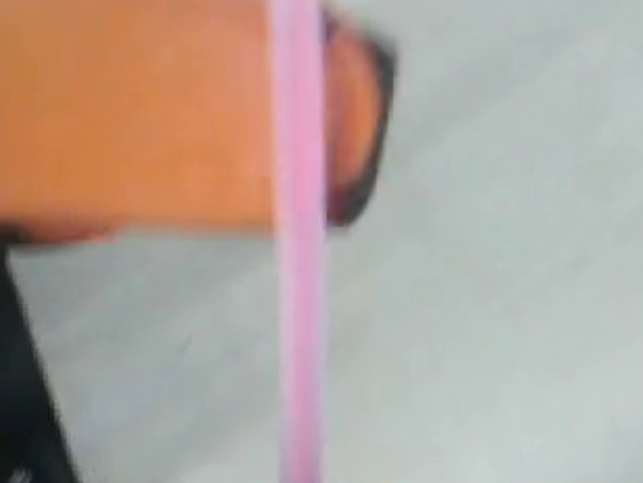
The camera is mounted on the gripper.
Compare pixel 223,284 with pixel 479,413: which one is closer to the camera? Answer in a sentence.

That would be pixel 479,413.

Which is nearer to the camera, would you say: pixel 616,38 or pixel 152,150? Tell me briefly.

pixel 152,150

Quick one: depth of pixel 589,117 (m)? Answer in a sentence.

It's about 0.493 m away.

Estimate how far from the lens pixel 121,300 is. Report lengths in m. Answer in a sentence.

The camera is 0.555 m from pixel 121,300.

